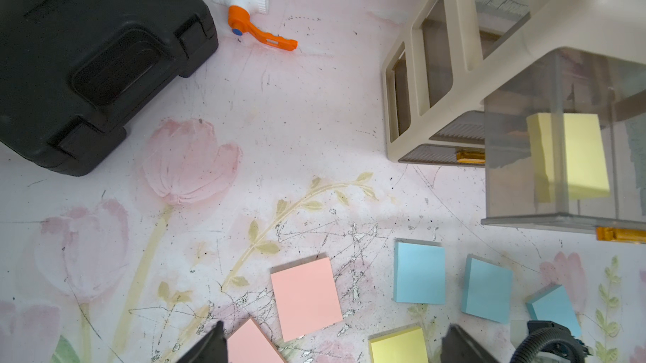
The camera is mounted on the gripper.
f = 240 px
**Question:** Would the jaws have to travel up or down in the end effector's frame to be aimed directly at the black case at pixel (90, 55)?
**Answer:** Up

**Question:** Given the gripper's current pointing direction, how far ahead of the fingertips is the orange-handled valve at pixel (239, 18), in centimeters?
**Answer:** About 32.9 centimeters

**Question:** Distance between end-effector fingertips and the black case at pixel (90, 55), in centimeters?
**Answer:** About 34.1 centimeters

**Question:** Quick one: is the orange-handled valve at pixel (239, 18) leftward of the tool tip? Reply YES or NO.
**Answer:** YES

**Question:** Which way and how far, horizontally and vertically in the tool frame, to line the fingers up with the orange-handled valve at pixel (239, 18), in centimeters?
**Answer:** 12.8 centimeters to the left / 15.3 centimeters up

